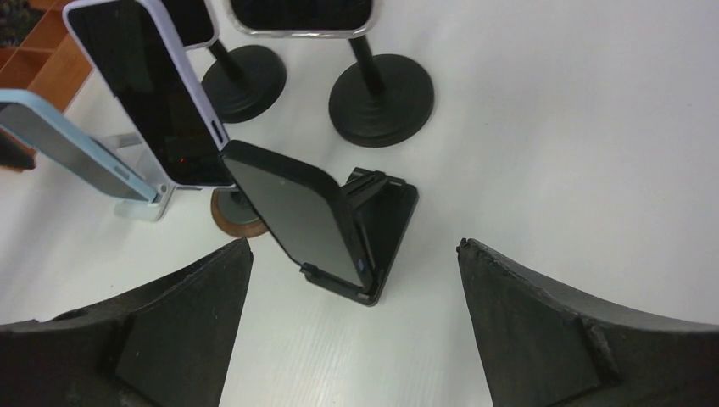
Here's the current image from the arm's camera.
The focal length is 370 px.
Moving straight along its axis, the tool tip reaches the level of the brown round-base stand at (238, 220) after 0.134 metres.
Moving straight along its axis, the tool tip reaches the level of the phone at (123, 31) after 0.150 metres.
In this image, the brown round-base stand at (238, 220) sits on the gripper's left.
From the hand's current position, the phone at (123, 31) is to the left.
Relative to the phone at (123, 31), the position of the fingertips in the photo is lower.
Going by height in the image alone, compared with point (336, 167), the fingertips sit lower.
